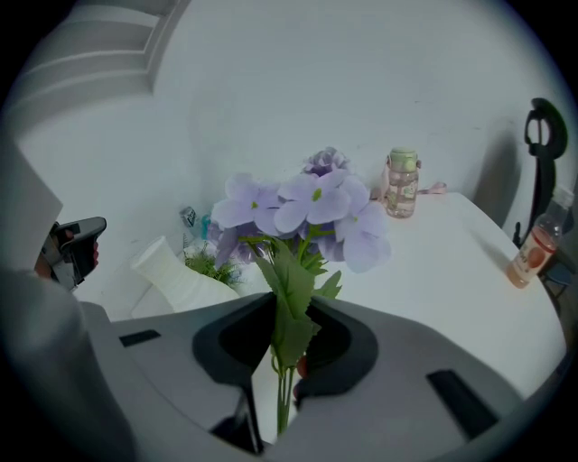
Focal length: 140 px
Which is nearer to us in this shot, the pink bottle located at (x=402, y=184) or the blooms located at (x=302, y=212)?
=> The blooms.
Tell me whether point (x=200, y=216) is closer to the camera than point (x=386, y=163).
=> No.
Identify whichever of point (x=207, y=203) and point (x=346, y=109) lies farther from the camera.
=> Point (x=207, y=203).
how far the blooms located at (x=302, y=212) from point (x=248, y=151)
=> Around 48.5 centimeters.
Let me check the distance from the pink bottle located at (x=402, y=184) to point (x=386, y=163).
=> Around 6.3 centimeters.
